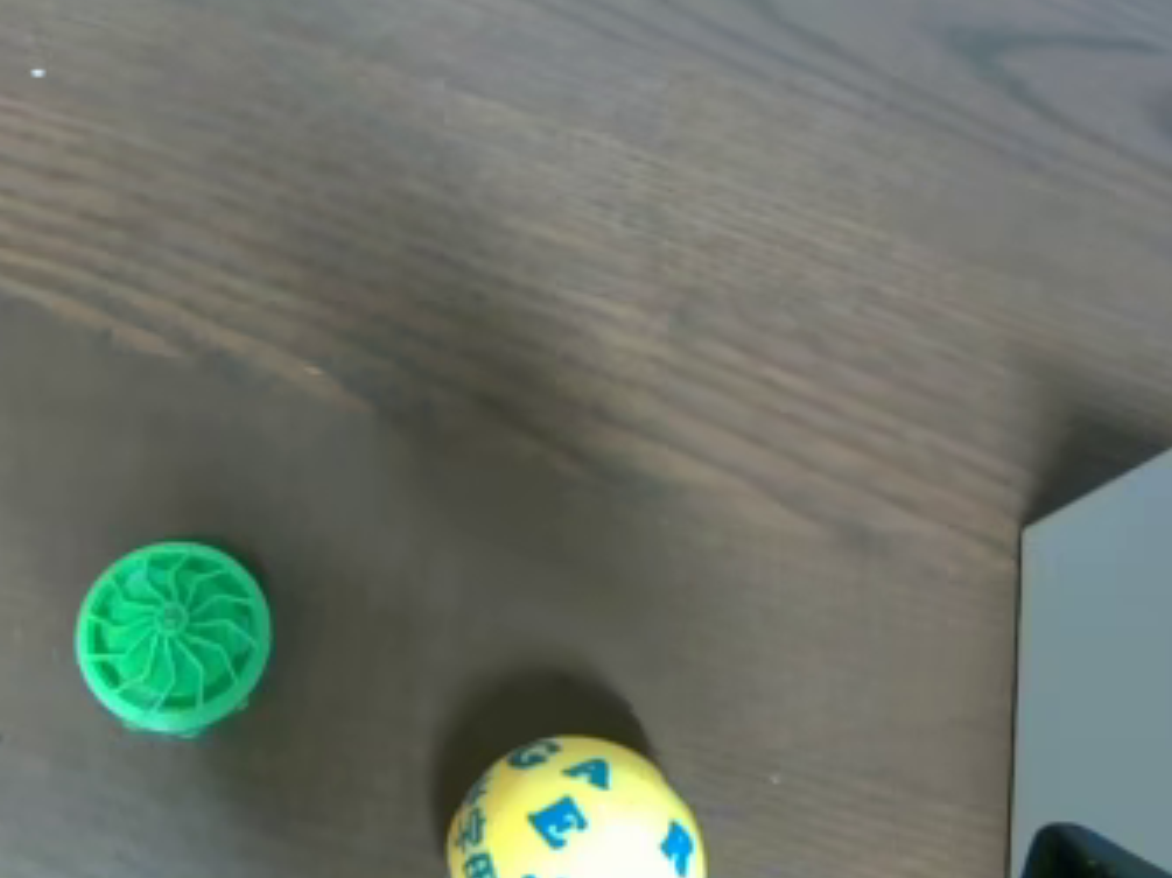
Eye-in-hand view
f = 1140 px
The width of the green round toy at (176, 620) is 5.2 centimetres.
Of the green round toy at (176, 620) and the yellow toy at (579, 865), the one nearer the lens is the yellow toy.
